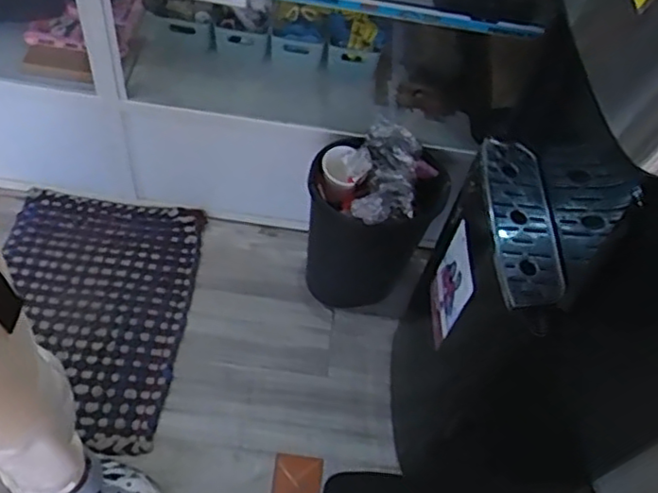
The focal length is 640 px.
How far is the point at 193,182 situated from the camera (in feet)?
4.364

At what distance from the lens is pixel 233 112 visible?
1.182 m

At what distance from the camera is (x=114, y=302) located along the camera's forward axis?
1.239 metres

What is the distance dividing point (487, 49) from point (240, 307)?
66.5 cm

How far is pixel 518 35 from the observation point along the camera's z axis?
3.197ft

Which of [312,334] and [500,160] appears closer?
[500,160]

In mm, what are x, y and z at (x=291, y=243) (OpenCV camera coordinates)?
(-78, -7, 1333)

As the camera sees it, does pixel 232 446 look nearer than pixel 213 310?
Yes

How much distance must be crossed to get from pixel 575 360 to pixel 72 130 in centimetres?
97.9

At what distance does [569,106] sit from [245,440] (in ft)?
2.460

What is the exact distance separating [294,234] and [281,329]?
0.659 ft

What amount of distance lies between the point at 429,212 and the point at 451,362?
32.6 centimetres

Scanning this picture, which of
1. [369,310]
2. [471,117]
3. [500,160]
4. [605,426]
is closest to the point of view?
[500,160]

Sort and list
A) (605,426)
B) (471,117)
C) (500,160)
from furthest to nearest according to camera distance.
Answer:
(471,117) → (605,426) → (500,160)

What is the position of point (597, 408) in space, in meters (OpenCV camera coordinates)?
(0.439, 0.266, 1.052)

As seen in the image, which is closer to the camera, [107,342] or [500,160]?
[500,160]

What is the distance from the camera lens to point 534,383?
3.716 ft

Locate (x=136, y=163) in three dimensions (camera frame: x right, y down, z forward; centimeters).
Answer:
(-38.0, -16.4, 126.9)

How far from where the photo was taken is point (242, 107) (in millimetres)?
1187

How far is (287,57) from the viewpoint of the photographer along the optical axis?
119.5cm

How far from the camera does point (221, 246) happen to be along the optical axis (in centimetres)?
134.5

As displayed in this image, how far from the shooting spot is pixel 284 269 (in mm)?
1325

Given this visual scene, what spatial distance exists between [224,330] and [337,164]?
393 millimetres
